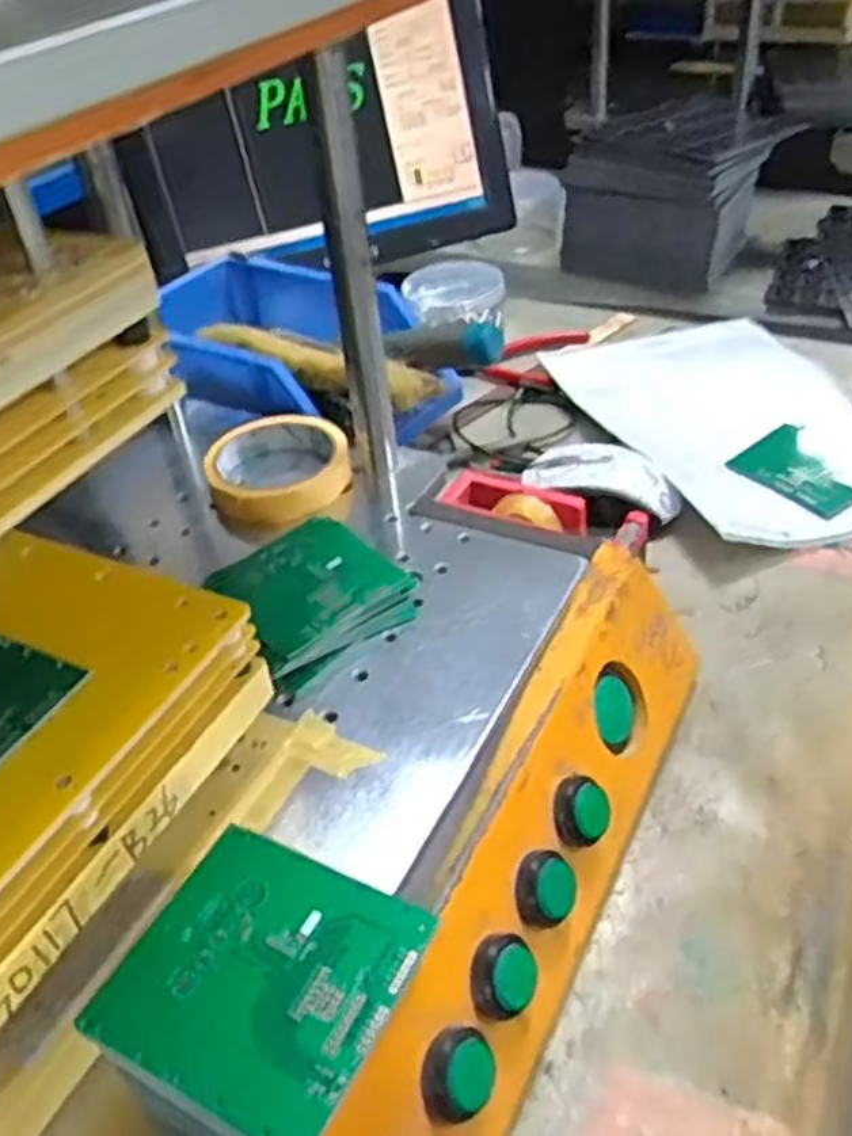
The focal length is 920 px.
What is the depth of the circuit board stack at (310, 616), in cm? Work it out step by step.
Edges: (268, 668), (416, 576)
True size ≈ 9.5 cm
Size in the image = √((416 − 268)² + (668 − 576)²) = 174 px
Depth = focal length × true size / size in the image = 920 × 9.5 / 174 = 50.2 cm
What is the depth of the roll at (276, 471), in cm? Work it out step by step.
Edges: (203, 471), (352, 471)
True size ≈ 9.7 cm
Size in the image = 352 − 203 = 149 px
Depth = focal length × true size / size in the image = 920 × 9.7 / 149 = 59.9 cm
